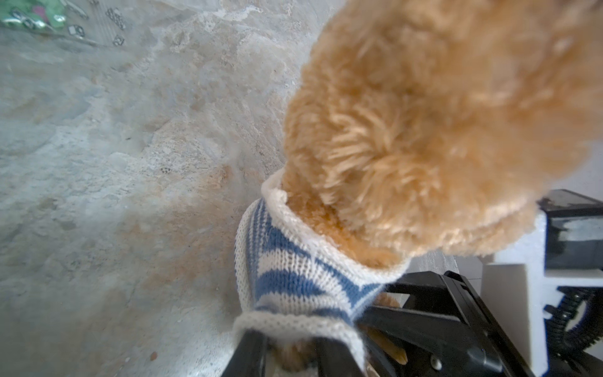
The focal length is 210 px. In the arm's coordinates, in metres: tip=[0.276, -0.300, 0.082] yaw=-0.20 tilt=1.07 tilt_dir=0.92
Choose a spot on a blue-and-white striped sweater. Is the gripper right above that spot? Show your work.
Blue-and-white striped sweater: at (286, 270)
Where the gripper would land: (222, 318)
Error right in the picture ≈ -0.016 m, ignoring height (the point only appears right of the landing spot because of the viewpoint)
Error up in the picture ≈ 0.017 m
Picture right, in the arm's axes = (cos(yaw), sin(yaw)) = (cos(-0.20), sin(-0.20)) = (0.980, -0.199)
Picture up, in the arm's axes = (-sin(yaw), cos(yaw)) = (0.199, 0.980)
Move = error right × picture right + error up × picture up = -0.016 × (0.980, -0.199) + 0.017 × (0.199, 0.980) = (-0.012, 0.020) m
Goal = tip + move = (0.276, -0.300) + (-0.012, 0.020) = (0.264, -0.280) m
Length of the move = √((-0.012)² + 0.020²) = 0.023 m
Lined up (within 0.02 m)? 0.023 ≥ 0.02, so no
